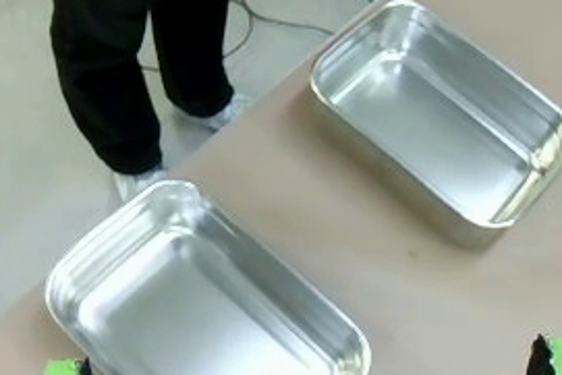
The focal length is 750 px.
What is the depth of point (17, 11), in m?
1.76
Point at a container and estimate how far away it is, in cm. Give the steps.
Pixel: (442, 119)
Edges: (346, 33), (534, 199)
Size in pixels = sqrt((534 - 346)^2 + (199 - 33)^2) = 251 px
True size: about 19.0 cm
Distance from the camera = focal length * true size / size in pixels = 750 * 19.0 / 251 = 56.8 cm
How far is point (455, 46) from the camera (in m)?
0.57
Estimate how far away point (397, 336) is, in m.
0.50
